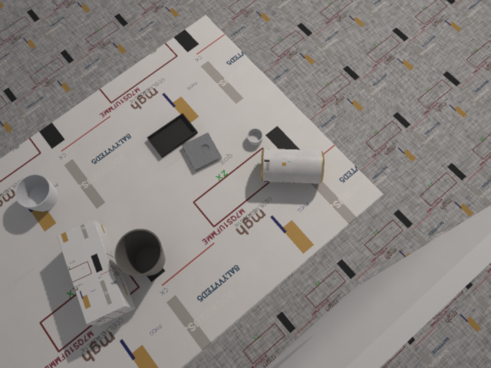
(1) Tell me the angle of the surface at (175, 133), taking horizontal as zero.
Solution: 0°
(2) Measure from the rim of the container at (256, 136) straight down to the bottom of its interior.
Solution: 0.014 m
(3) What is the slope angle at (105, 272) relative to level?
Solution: 0°
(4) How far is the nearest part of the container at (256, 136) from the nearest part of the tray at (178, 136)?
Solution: 0.107 m
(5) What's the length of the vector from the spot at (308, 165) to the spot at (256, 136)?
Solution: 0.148 m
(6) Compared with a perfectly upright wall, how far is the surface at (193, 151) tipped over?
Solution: 90°
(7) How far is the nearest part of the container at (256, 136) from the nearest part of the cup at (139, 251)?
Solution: 0.278 m
